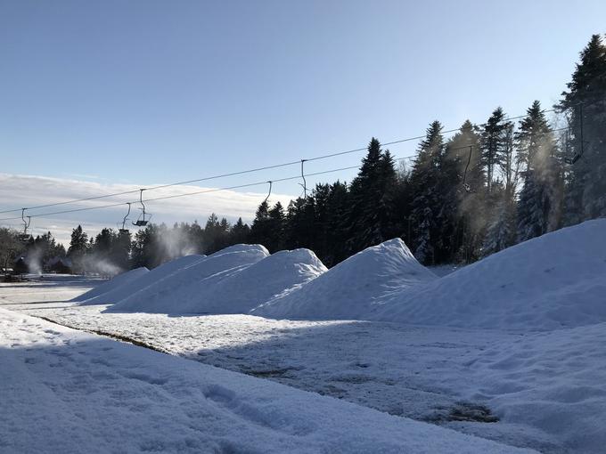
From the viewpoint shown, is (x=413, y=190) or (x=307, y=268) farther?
(x=413, y=190)

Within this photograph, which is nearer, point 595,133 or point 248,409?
point 248,409

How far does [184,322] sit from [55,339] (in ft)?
18.8

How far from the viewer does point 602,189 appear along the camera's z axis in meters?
29.4

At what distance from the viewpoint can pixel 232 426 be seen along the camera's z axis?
3877 mm

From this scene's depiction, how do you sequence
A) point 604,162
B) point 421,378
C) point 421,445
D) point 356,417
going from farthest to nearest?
point 604,162 → point 421,378 → point 356,417 → point 421,445

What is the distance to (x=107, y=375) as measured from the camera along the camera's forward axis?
5809 millimetres

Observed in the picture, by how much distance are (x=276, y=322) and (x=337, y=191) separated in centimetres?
4057

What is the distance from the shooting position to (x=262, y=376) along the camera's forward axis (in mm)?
6754

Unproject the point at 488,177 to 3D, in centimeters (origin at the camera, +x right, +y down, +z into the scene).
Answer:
(1789, -476, 4416)

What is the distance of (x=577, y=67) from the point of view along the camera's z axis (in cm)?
3422

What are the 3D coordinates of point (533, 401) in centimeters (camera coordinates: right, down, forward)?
(249, 190, 496)

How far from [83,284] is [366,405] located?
67.2 meters

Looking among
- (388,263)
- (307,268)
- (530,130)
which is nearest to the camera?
(388,263)

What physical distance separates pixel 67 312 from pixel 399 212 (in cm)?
3455

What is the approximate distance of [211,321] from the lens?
14.5 m

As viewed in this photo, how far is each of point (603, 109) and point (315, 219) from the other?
32644 mm

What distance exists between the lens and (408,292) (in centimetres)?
1505

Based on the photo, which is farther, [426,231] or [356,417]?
[426,231]

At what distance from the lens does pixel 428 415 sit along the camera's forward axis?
189 inches

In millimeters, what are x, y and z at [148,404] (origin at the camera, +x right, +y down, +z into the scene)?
(-1513, 1740, 4488)

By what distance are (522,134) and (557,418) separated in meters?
40.1

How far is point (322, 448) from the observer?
339 centimetres
